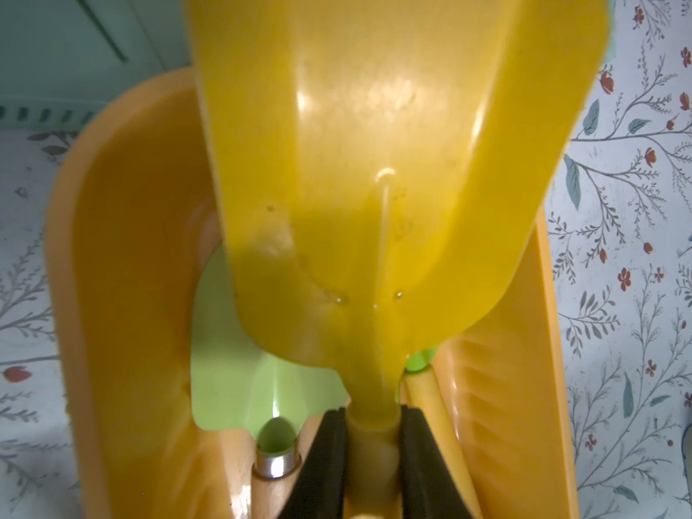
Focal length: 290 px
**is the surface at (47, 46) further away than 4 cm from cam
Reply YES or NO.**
YES.

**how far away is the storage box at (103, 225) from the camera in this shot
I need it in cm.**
The camera is 8.8 cm from the storage box at (103, 225).

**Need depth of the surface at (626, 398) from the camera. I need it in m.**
Looks like 0.219 m.

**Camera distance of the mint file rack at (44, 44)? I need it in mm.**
The mint file rack at (44, 44) sits about 85 mm away.

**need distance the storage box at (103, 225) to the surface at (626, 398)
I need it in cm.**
34.6 cm or so.

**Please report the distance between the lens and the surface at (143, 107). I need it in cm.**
The surface at (143, 107) sits about 8.2 cm away.

